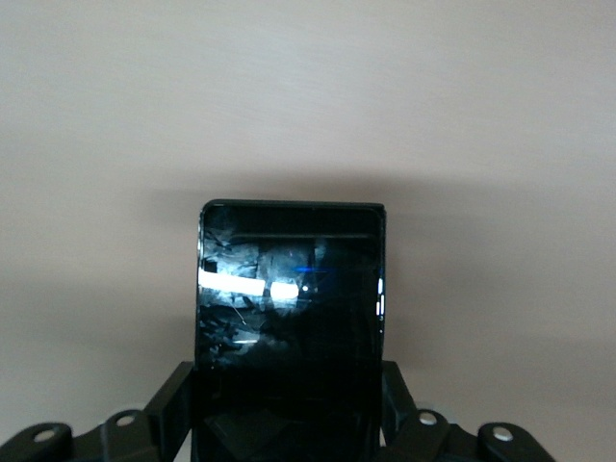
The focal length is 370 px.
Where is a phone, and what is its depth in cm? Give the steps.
Location: (292, 271)
Endpoints: (196, 330), (382, 334)
Apparent size = sqrt((382 - 196)**2 + (334 - 330)**2) = 186 px
Physical size ~ 6.7 cm
Depth = focal length * physical size / apparent size = 370 * 6.7 / 186 = 13.3 cm
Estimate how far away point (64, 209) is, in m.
0.194
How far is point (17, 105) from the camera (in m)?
0.182
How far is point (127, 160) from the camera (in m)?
0.187
